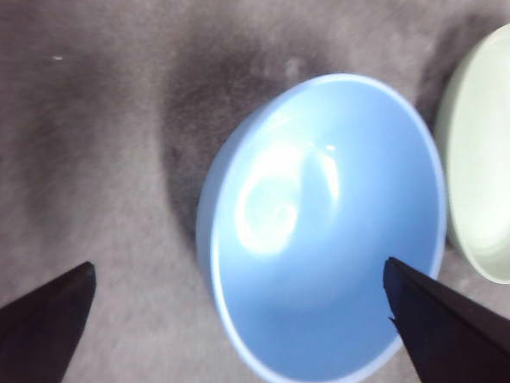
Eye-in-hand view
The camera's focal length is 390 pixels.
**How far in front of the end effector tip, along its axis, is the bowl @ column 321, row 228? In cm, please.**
9.7 centimeters

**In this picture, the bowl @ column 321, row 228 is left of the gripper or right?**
Right

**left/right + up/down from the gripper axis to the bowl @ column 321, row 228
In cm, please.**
Right: 4.5 centimeters, down: 3.6 centimeters

